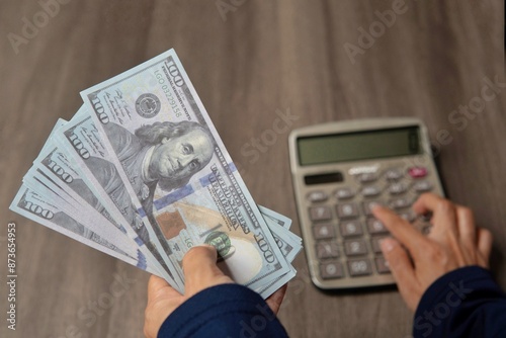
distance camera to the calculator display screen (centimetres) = 70.9
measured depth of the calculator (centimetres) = 69.5
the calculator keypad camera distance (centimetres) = 68.8
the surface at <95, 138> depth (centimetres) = 71.7
